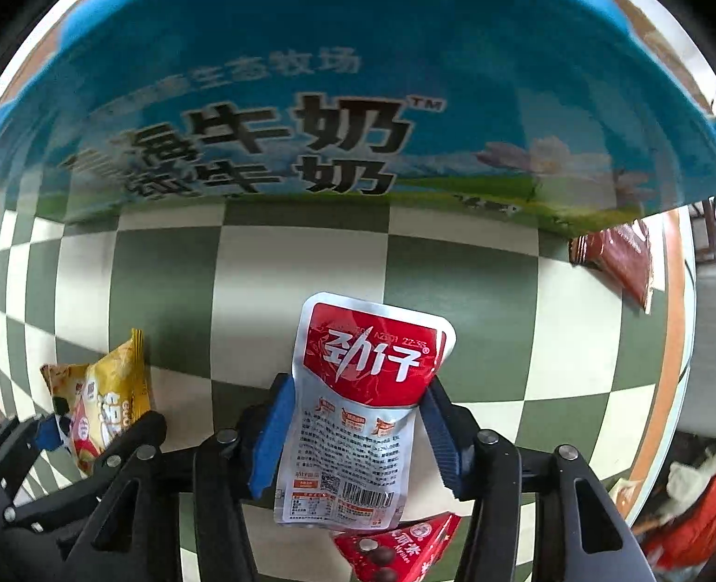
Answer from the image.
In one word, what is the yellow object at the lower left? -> Packet
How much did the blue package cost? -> I can't tell its price from the photo.
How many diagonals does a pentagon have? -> A pentagon has five diagonals.
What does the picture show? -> A robot gripper is around a snack packet on a green-and-white checkered surface, with other small packets and a large blue package nearby.
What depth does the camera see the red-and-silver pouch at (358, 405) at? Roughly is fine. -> ~92 millimeters
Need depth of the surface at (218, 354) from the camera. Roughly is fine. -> ~98 millimeters
